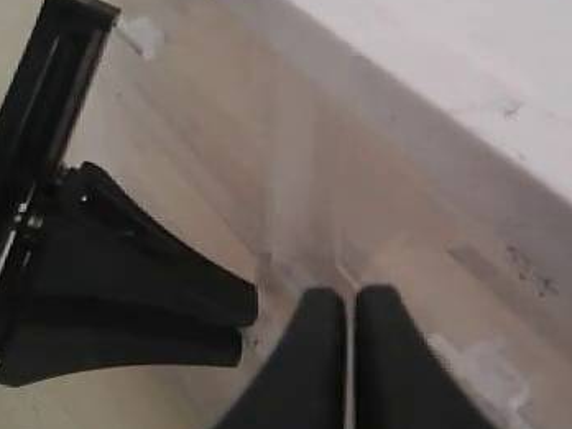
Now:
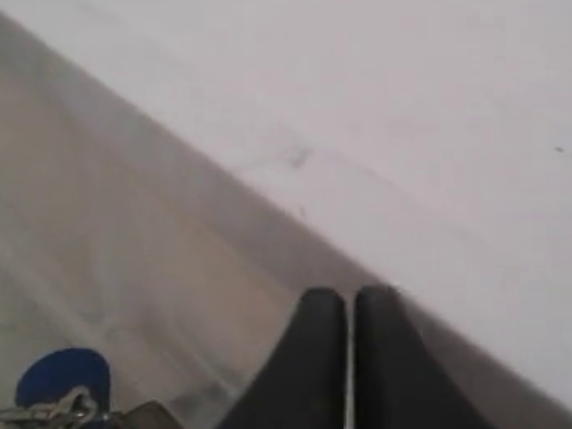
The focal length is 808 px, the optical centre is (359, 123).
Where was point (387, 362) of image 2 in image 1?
on the gripper
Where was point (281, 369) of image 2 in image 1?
on the gripper
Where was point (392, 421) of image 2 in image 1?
on the gripper
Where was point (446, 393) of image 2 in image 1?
on the gripper
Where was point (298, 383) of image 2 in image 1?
on the gripper
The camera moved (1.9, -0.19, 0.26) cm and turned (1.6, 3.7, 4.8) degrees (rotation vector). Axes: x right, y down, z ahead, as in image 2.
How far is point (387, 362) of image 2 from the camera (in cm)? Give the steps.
Same point in image 1: it moves with the camera, so can't triangulate
Depth by eye ≈ 9.2 cm
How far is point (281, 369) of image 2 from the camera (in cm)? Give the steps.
Same point in image 1: it moves with the camera, so can't triangulate
Depth by eye ≈ 9.0 cm
